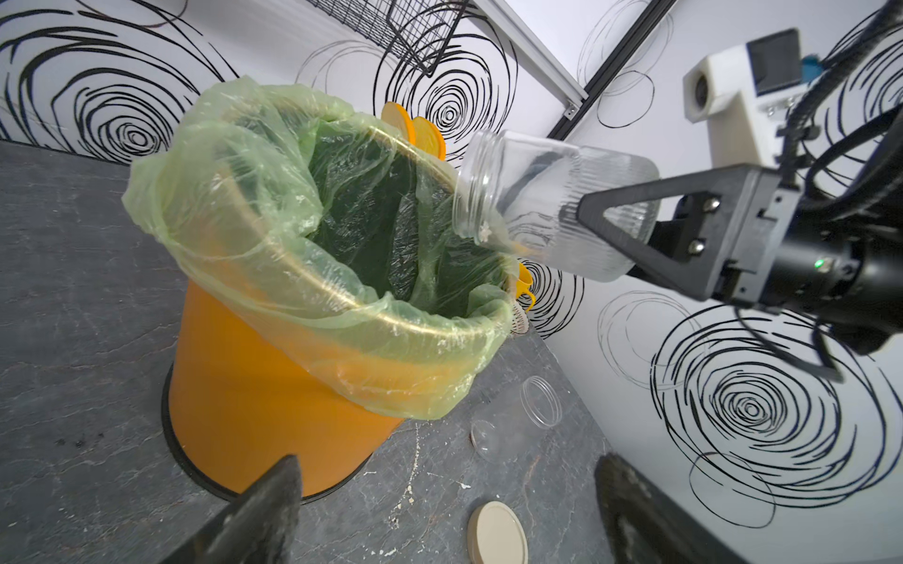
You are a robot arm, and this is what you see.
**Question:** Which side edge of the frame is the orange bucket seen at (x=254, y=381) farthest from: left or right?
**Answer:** Right

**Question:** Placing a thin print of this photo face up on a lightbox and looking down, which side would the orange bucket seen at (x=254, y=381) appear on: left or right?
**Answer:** Left

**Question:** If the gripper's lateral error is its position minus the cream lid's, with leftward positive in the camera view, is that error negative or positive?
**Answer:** Positive

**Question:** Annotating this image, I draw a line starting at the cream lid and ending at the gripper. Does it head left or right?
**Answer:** Left

